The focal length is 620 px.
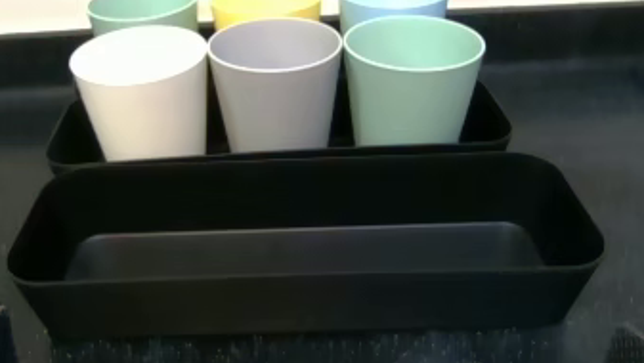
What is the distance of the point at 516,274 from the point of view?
27.2 centimetres

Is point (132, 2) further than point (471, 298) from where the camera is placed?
Yes

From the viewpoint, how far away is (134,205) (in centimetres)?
33.4

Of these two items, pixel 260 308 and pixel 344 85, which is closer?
pixel 260 308

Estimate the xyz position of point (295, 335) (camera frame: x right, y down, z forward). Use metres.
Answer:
(-0.013, 0.071, 0.289)

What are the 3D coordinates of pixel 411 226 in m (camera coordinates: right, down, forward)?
(0.048, 0.024, 0.346)

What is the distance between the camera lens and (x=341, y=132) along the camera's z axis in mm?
383

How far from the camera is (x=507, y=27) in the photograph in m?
0.484

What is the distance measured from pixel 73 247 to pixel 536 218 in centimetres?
24.8

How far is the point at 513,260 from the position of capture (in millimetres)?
327

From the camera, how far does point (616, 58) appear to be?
508mm

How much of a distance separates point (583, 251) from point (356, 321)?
0.353 feet

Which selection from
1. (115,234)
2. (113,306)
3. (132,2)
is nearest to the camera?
(113,306)

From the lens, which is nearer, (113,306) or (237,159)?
(113,306)

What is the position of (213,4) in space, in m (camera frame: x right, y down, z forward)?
(-0.069, -0.112, 0.383)

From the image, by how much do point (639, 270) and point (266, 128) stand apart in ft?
0.667

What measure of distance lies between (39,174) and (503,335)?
29.3 centimetres

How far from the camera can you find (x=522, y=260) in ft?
1.072

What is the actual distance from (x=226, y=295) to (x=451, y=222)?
14.0 cm

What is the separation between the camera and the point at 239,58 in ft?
1.185

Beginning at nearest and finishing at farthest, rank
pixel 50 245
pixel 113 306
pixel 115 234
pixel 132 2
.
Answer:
pixel 113 306 < pixel 50 245 < pixel 115 234 < pixel 132 2

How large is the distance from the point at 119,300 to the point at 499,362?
0.166m

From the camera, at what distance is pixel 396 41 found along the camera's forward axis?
367mm
